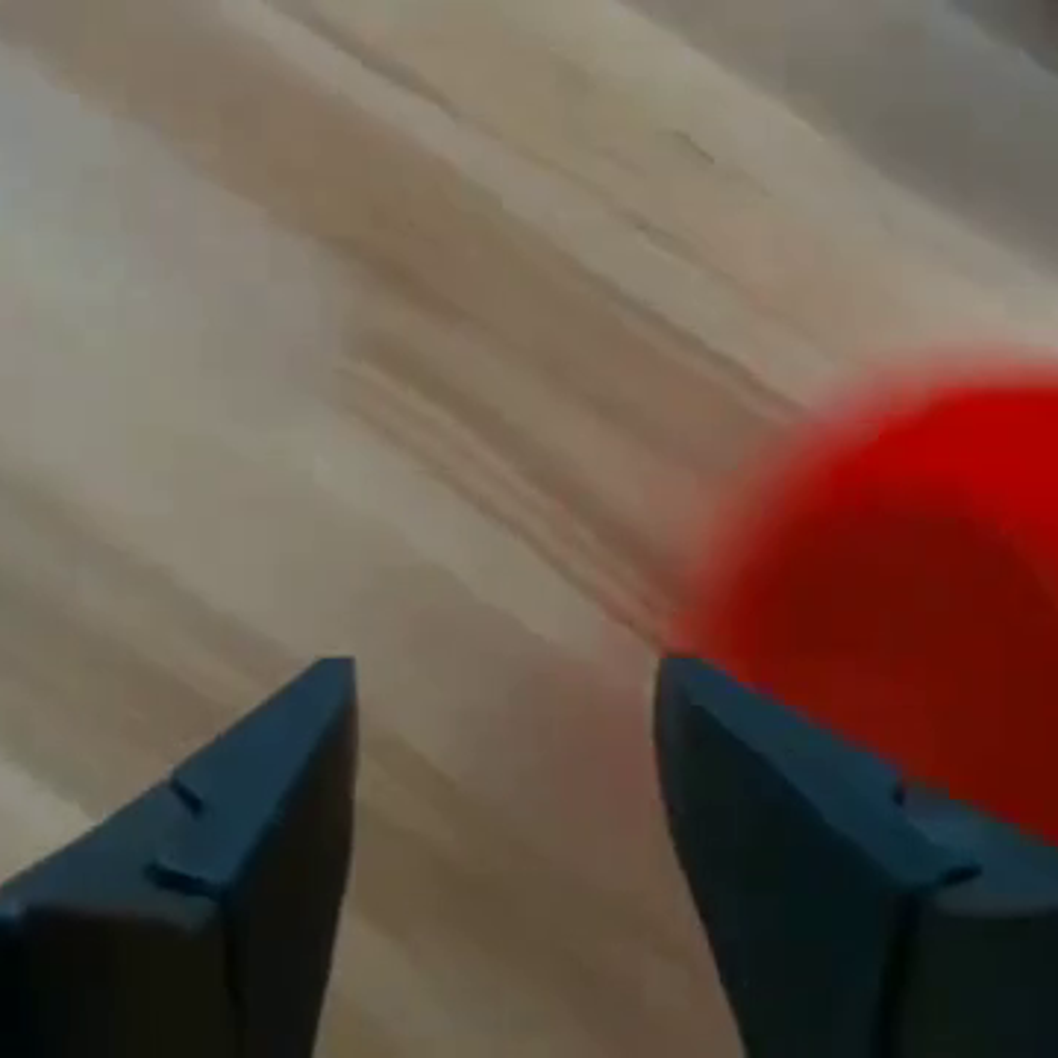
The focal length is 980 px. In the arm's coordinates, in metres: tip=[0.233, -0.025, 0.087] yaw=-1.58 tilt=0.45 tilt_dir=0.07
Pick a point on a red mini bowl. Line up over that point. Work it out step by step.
Red mini bowl: pixel (1012, 586)
Spot straight below the gripper: (496, 666)
Offset right in the image ≈ 0.108 m
Offset up in the image ≈ 0.017 m
Image right, in the arm's axes = (cos(yaw), sin(yaw)) = (cos(-1.58), sin(-1.58)) = (-0.009, -1.000)
Image up, in the arm's axes = (-sin(yaw), cos(yaw)) = (1.000, -0.009)
Move = offset right × image right + offset up × image up = 0.108 × (-0.009, -1.000) + 0.017 × (1.000, -0.009) = (0.016, -0.108) m
New position = tip + move = (0.233, -0.025) + (0.016, -0.108) = (0.249, -0.133) m
Distance to move = √(0.016² + (-0.108)²) = 0.109 m
Lined up before the move (within 0.02 m)? 0.109 ≥ 0.02, so no
